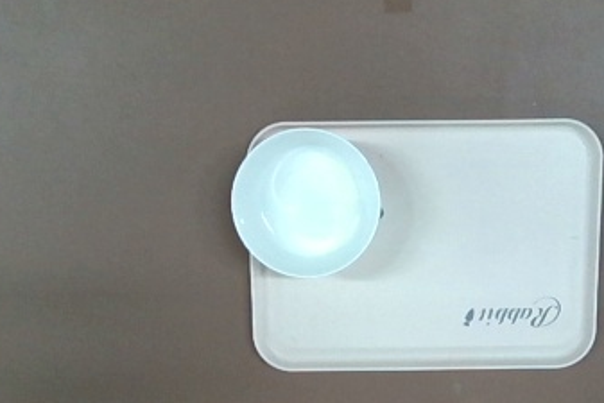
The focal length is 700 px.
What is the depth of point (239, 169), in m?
0.553
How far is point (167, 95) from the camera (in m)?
0.594
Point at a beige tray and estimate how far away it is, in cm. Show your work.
Position in the image: (490, 244)
Endpoints: (425, 122), (428, 367)
Span in pixels = sqrt((428 - 425)^2 + (367 - 122)^2) = 245 px
True span ≈ 21.8 cm
Distance = focal length * true span / span in pixels = 700 * 21.8 / 245 = 62.3 cm
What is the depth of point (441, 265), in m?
0.616
